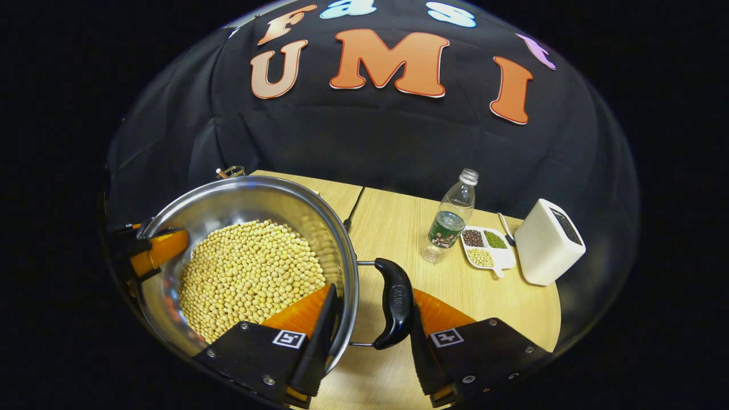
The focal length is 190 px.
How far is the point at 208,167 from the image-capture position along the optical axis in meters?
0.649

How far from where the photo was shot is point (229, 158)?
2.187 ft

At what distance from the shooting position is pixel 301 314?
9.5 centimetres

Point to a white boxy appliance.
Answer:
[547, 242]

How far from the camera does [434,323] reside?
81mm

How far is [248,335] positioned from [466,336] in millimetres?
99

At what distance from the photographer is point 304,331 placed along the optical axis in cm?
7.8

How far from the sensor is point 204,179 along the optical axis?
0.688 meters

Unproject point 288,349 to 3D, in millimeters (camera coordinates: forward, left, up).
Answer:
(56, 30, -60)

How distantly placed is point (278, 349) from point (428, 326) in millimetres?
74

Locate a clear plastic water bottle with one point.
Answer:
[450, 219]

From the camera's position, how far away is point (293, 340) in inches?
2.47

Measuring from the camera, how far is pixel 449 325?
76 mm

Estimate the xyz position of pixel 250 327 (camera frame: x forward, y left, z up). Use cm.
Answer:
(6.6, 5.4, -5.9)

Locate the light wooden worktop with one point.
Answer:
[398,228]

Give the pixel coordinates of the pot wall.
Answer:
(342, 273)
